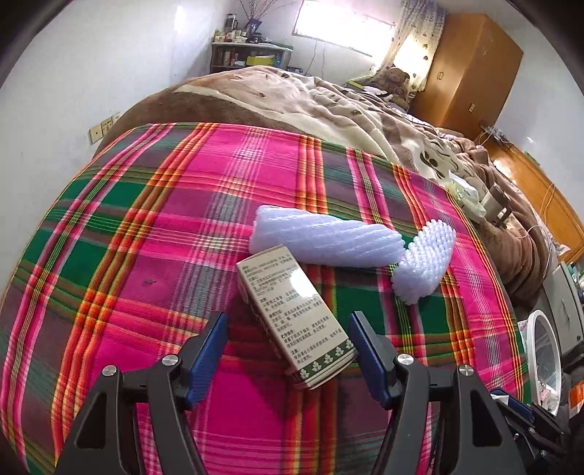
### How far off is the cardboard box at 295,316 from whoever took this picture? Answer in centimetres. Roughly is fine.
It's roughly 10 cm from the lens.

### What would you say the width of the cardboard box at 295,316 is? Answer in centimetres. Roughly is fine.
That'd be about 3 cm.

